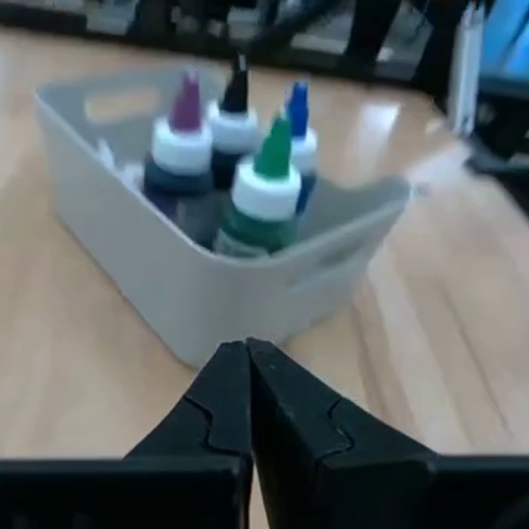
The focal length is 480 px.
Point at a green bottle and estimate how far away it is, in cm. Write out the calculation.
Location: (259, 221)
Edge pixels: (236, 180), (296, 199)
Size in pixels = sqrt((296 - 236)^2 + (199 - 180)^2) = 63 px
True size: about 2.7 cm
Depth = focal length * true size / size in pixels = 480 * 2.7 / 63 = 20.6 cm
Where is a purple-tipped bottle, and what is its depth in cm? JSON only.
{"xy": [178, 168], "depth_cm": 23.4}
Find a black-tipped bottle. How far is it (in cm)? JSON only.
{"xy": [229, 115], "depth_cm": 24.0}
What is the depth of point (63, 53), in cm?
56.9
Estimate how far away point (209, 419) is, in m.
0.069
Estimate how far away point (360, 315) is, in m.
0.303
